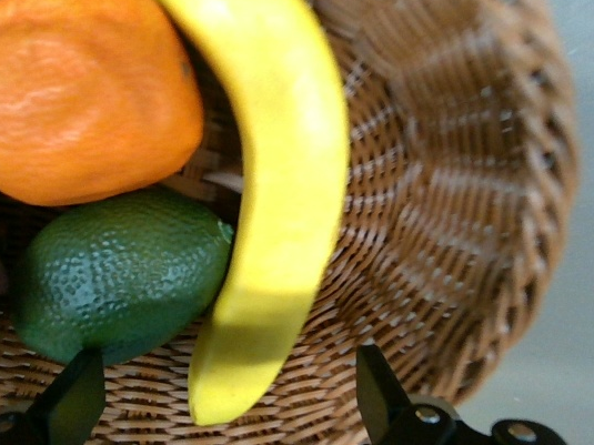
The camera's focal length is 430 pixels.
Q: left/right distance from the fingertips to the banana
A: Right: 0.008 meters
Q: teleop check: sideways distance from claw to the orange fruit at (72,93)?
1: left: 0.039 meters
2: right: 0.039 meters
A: 1: left: 0.039 meters
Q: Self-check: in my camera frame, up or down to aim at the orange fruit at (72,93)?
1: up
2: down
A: 1: up
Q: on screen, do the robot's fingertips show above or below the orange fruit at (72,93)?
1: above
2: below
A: 2: below
